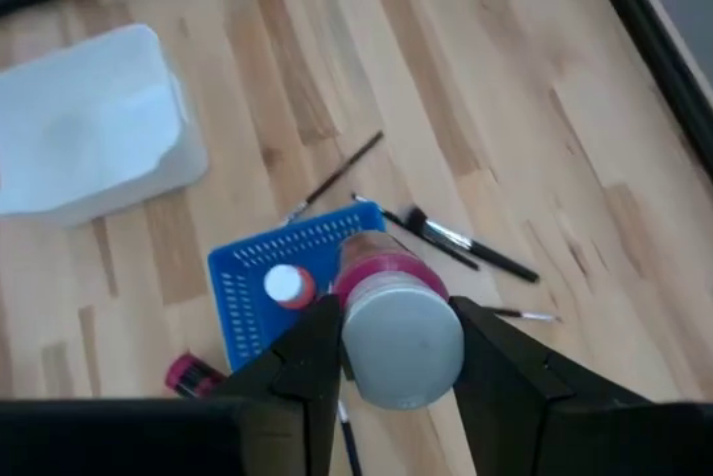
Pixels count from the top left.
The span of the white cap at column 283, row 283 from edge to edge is 2.8 centimeters.
